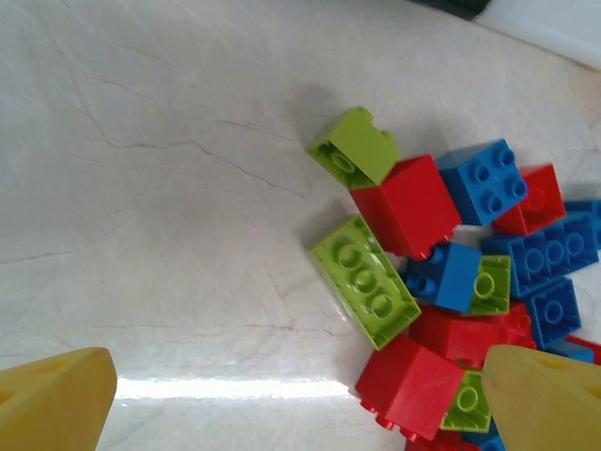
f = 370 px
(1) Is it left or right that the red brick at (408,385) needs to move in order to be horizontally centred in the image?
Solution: left
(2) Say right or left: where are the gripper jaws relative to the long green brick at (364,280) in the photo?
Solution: left
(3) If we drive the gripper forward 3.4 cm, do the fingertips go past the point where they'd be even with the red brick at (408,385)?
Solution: no
